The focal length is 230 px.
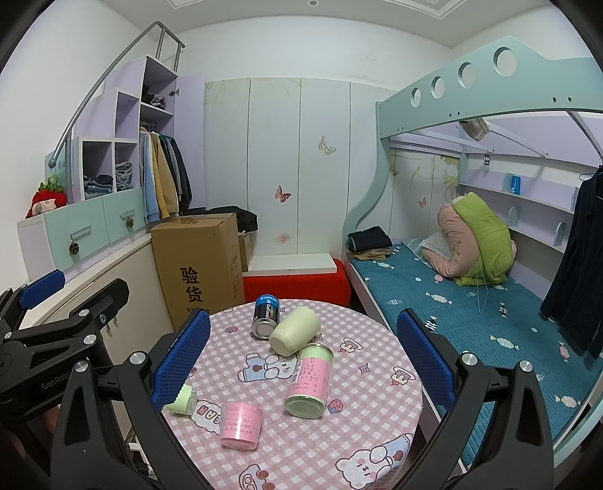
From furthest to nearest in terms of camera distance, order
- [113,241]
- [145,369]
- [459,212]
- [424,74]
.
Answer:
1. [424,74]
2. [459,212]
3. [113,241]
4. [145,369]

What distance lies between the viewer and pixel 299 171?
1.71m

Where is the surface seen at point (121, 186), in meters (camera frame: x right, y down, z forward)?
(-0.984, -0.323, 0.960)

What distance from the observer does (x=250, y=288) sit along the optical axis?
1553 mm

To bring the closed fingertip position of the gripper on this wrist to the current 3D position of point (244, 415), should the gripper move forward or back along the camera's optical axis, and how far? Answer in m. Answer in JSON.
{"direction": "forward", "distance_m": 0.134}

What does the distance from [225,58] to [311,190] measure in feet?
4.42

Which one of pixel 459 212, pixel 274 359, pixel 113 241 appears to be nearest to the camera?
pixel 274 359

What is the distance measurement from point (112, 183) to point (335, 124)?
61.14 inches

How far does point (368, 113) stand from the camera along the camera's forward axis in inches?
62.37

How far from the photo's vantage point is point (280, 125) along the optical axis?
5.203ft

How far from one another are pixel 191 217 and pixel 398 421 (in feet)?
4.69

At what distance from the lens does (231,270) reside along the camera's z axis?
1.22m

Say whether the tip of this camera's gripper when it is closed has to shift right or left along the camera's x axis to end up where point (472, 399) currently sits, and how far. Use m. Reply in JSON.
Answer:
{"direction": "right", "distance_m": 0.052}

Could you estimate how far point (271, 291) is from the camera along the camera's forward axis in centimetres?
157.4

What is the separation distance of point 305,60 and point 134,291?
196.1 centimetres

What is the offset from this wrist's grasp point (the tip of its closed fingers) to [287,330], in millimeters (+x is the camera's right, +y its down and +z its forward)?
(-29, 138, 326)

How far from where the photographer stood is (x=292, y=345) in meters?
0.44

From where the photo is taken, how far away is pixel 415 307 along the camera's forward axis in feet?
3.52

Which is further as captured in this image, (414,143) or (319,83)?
(414,143)

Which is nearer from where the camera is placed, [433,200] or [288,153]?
[288,153]

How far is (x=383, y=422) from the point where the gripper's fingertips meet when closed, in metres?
0.33

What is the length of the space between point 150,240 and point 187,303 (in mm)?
423

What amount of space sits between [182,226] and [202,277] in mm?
290

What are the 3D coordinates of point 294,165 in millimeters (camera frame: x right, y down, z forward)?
(-49, -604, 1694)

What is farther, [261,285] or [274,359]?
[261,285]

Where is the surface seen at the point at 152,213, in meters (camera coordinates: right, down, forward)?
(-0.872, -0.187, 1.151)

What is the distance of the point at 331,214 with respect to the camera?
6.007ft
